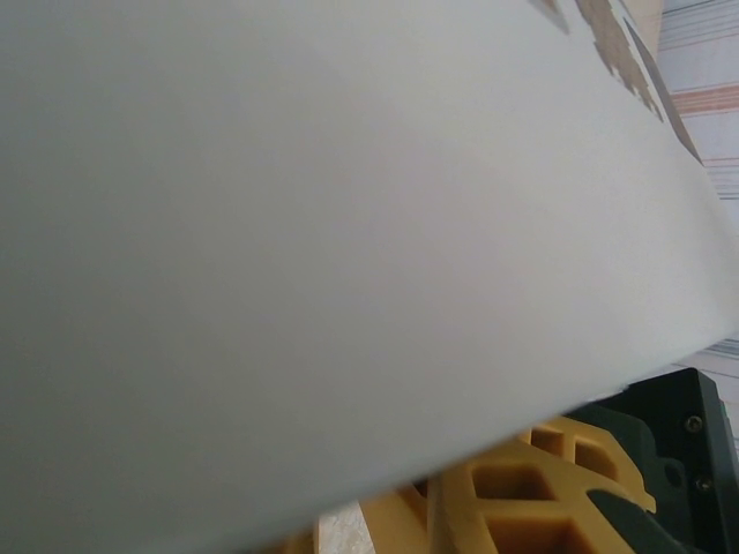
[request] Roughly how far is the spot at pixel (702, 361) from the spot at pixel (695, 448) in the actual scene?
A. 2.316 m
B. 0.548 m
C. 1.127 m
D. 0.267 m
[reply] B.
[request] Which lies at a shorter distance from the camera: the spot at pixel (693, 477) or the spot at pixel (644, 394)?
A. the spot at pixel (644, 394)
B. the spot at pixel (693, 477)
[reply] B.
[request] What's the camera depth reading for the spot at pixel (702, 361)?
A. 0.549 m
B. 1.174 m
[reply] A.
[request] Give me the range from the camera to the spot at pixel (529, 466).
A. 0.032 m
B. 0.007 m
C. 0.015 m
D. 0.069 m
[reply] D.
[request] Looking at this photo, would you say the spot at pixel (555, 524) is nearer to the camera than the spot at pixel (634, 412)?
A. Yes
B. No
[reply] A.
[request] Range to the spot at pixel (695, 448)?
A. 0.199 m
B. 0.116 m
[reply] B.
